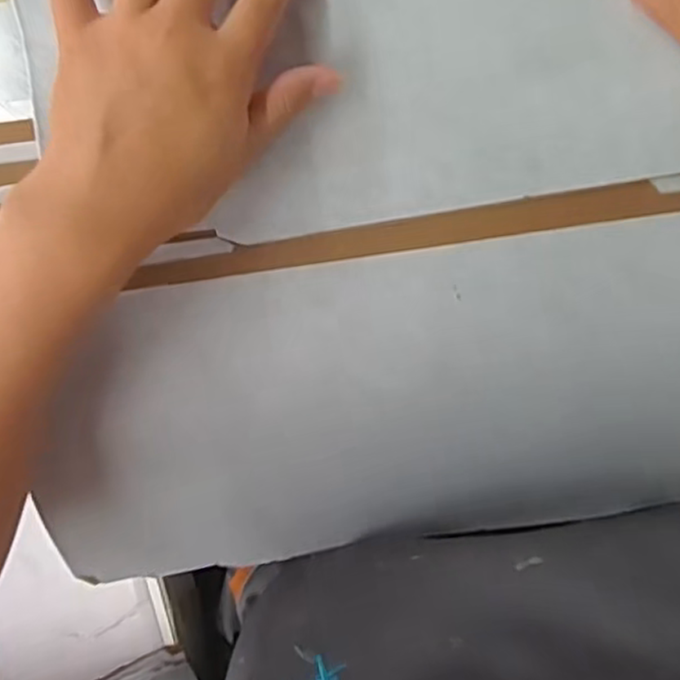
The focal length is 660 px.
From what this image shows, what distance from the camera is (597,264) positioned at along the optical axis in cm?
30.5

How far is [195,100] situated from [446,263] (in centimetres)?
13.3

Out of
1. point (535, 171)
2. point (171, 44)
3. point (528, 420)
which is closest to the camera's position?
point (171, 44)

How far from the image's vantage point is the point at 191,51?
254mm

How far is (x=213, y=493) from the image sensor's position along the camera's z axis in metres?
0.354

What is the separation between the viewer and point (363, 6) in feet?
0.946

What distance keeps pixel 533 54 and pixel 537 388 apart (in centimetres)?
16.2

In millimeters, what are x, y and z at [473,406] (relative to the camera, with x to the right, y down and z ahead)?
(67, 33, 327)

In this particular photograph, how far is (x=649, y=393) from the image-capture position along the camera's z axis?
316 millimetres

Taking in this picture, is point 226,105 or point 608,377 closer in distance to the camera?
point 226,105

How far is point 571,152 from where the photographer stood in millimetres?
294

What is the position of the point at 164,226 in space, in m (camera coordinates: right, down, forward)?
(-0.070, -0.047, 0.271)

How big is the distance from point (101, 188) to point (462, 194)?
6.12 inches

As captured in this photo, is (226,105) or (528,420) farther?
(528,420)

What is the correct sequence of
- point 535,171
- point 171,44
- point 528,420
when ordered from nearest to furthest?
point 171,44 → point 535,171 → point 528,420

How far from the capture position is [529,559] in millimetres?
298

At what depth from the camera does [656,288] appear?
30.7 cm

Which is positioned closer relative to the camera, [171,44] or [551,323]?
[171,44]

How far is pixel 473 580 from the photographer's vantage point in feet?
0.970

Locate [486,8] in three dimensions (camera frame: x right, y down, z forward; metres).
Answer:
(0.068, -0.153, 0.284)

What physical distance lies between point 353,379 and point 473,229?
9.3 centimetres

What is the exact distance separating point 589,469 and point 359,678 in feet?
0.484

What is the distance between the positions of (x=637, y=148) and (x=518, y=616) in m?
0.214
